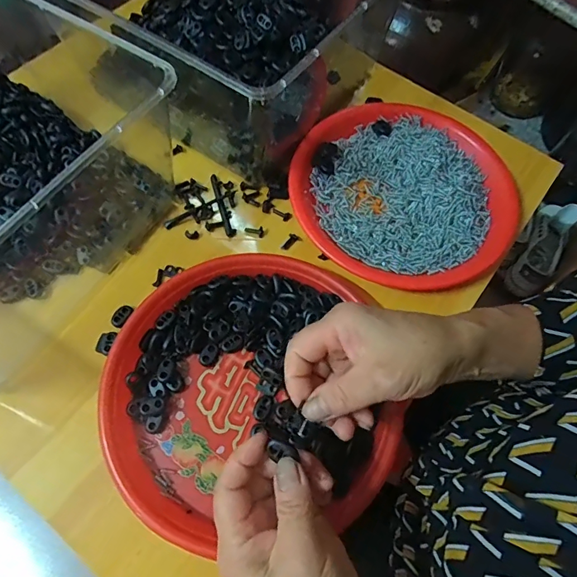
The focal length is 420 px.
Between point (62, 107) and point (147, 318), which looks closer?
point (147, 318)

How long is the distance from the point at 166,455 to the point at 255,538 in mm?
126

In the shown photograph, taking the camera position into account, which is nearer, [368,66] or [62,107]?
[62,107]

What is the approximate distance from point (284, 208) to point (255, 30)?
0.197 metres

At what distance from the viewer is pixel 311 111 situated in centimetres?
46.8

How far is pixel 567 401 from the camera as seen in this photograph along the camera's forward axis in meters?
0.249

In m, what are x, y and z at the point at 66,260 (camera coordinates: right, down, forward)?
(-0.213, -0.027, 0.405)

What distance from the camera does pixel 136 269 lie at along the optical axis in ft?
1.352

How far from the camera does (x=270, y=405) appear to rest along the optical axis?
35.3cm

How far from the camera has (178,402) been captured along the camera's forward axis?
35.7cm

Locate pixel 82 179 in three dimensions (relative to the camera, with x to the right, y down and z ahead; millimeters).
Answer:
(-204, -108, 419)

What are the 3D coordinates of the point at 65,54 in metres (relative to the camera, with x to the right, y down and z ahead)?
(-0.242, -0.254, 0.459)

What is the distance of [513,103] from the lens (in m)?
1.182

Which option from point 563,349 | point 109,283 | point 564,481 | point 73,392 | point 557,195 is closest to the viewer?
point 564,481

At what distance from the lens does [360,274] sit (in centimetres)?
39.4

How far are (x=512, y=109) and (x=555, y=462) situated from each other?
1236 mm

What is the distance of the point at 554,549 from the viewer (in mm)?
210

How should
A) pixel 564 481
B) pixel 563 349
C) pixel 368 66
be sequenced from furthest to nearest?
pixel 368 66 → pixel 563 349 → pixel 564 481

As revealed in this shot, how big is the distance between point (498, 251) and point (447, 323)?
0.661 feet

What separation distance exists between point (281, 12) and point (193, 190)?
24.4 centimetres

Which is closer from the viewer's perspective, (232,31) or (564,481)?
(564,481)

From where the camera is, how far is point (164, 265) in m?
0.412

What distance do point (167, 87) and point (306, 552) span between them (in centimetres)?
33.0
